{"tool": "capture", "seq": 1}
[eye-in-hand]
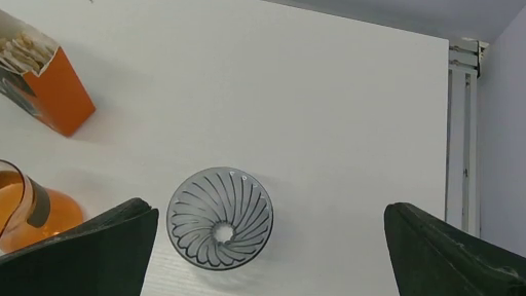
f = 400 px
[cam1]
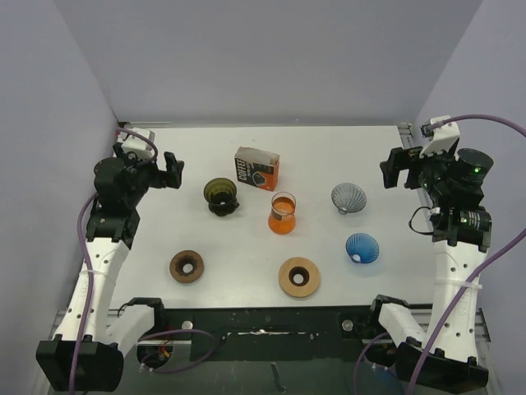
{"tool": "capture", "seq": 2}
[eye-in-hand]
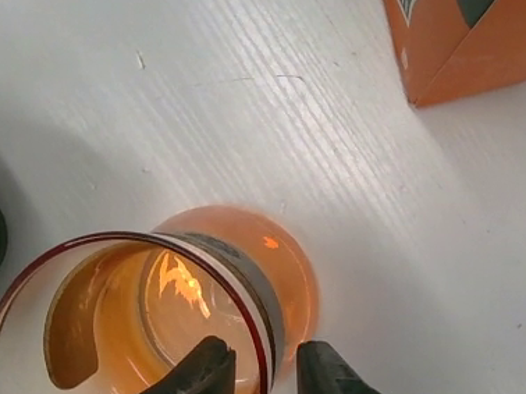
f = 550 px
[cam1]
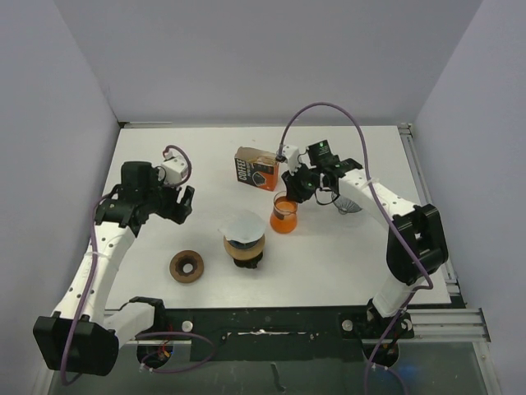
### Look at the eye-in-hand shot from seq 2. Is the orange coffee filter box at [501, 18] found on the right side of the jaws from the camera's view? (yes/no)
Yes.

